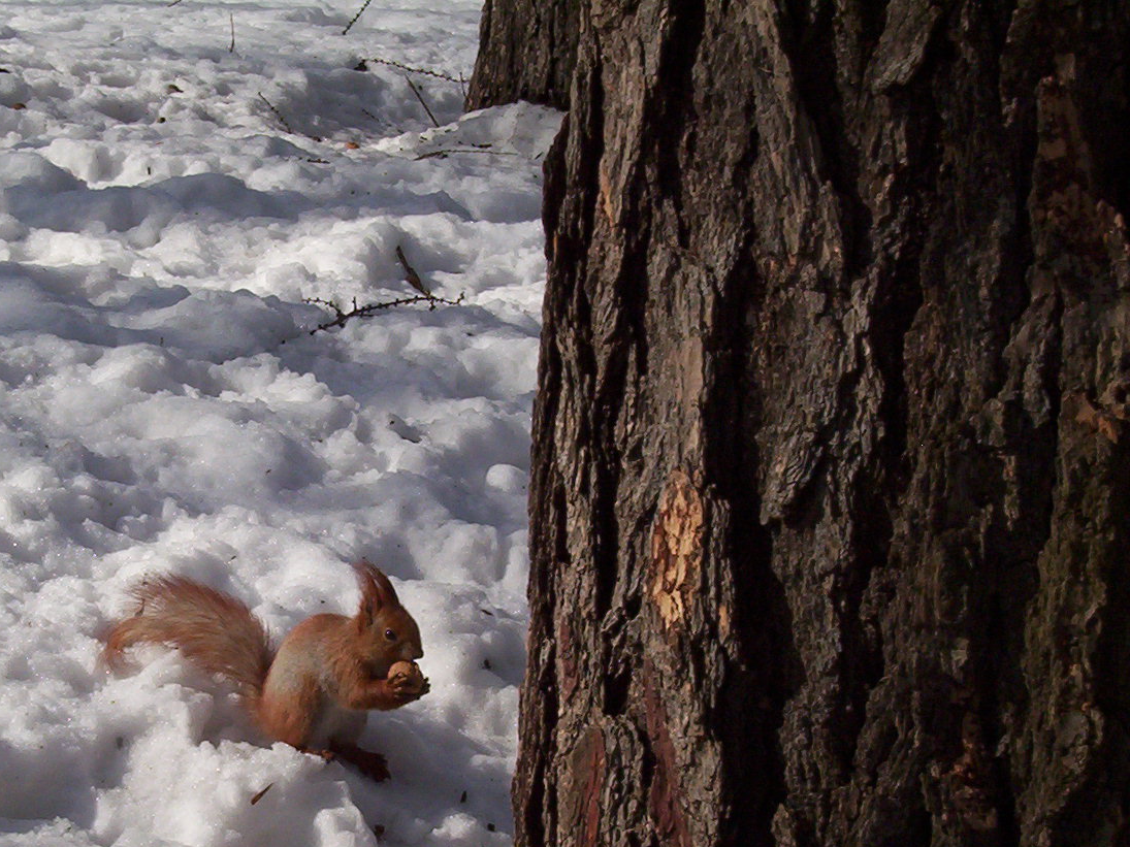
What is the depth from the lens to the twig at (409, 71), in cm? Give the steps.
Edges: (370, 58), (468, 84)
True size across the line of sight: about 14.9 cm
Apparent size = sqrt((468 - 370)^2 + (84 - 58)^2) = 101 px
Focal length: about 4850 px
Depth = focal length * true size / apparent size = 4850 * 14.9 / 101 = 715.5 cm
